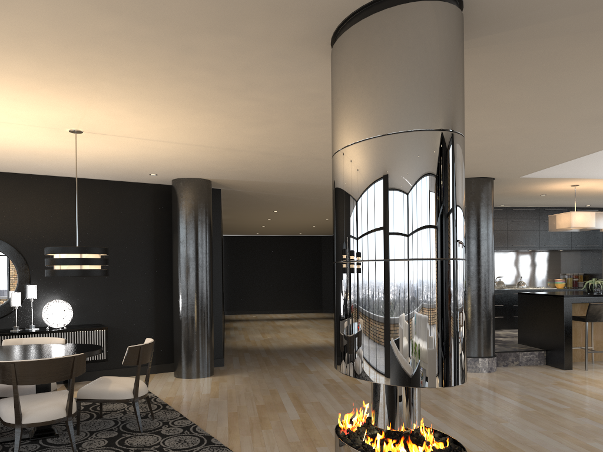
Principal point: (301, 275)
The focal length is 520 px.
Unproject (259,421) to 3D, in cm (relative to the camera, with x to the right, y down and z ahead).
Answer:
(-41, 140, 500)

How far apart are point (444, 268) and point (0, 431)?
14.3ft

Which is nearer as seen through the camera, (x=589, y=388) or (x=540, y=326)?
(x=589, y=388)

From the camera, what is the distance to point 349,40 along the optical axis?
264 centimetres

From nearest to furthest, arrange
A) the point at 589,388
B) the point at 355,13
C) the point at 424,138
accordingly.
1. the point at 424,138
2. the point at 355,13
3. the point at 589,388

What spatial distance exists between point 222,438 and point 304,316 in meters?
12.3

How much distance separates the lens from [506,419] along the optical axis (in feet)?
16.3

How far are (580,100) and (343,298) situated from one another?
275cm

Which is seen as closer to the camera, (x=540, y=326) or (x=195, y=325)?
(x=195, y=325)

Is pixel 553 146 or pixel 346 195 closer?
pixel 346 195

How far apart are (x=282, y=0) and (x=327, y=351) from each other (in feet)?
24.3

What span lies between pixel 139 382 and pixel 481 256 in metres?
4.91

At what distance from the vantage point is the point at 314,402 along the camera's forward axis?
573 cm

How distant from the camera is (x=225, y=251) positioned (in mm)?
17913

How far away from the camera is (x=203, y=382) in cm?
681

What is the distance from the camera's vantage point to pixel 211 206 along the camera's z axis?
7.30 meters

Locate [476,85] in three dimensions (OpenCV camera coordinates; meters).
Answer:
(1.23, -1.34, 3.65)

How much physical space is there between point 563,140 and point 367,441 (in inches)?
160

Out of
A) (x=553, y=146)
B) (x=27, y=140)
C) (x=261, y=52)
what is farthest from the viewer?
(x=553, y=146)

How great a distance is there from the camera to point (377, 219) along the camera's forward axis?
2.49 m

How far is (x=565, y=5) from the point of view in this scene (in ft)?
8.42

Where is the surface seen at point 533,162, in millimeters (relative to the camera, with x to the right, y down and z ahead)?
(2820, -1373, 6310)

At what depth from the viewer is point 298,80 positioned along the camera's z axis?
3.53 meters
